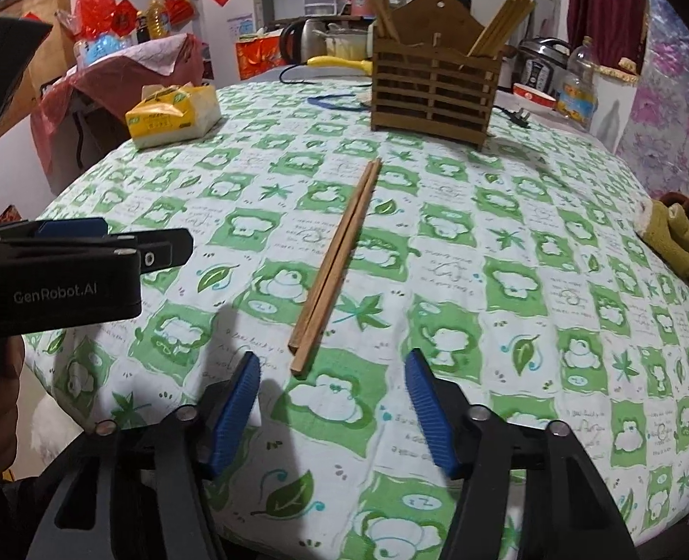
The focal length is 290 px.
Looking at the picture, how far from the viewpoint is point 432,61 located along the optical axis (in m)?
0.240

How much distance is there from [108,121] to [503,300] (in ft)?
5.981

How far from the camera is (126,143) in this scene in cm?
35.3

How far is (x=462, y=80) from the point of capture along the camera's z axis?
0.247m

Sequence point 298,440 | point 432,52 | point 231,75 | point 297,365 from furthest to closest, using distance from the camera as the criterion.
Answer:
1. point 231,75
2. point 432,52
3. point 297,365
4. point 298,440

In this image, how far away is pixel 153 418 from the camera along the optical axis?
0.348 feet

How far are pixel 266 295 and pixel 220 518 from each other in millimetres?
119

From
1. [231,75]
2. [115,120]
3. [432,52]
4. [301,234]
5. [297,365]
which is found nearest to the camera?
[297,365]

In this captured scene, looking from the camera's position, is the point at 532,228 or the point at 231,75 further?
the point at 231,75

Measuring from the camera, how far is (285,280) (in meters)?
0.166

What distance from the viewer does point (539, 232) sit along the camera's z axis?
0.656 feet

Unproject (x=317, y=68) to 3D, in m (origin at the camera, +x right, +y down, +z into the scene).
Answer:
(-0.066, -0.549, 0.608)

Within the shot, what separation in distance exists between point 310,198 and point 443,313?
0.133 m

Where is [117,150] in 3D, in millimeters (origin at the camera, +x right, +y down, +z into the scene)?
(-374, -218, 338)

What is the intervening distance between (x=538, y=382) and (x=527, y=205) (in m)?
0.172

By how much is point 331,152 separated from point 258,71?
1919 millimetres

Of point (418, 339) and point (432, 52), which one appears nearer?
point (418, 339)

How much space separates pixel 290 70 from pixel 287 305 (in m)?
0.684

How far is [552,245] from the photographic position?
190 millimetres

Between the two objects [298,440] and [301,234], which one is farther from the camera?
[301,234]

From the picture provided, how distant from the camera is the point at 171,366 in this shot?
0.126m

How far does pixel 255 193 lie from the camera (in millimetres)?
226

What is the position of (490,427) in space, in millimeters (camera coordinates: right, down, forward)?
(42, 42, 68)
